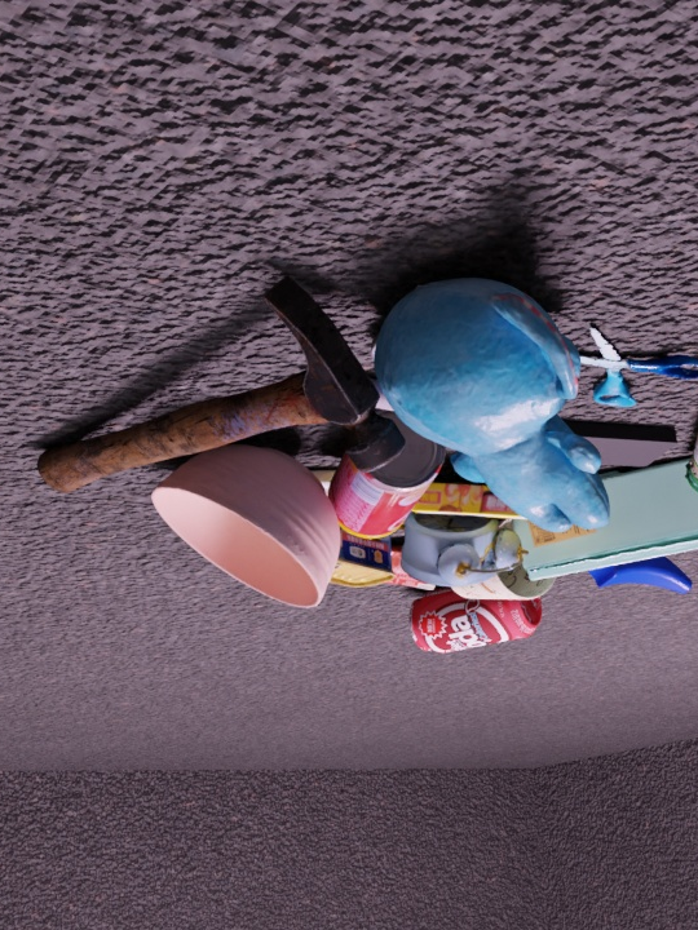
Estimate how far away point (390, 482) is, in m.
0.859
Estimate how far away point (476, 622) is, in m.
1.319
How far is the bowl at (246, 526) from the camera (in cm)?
90.0
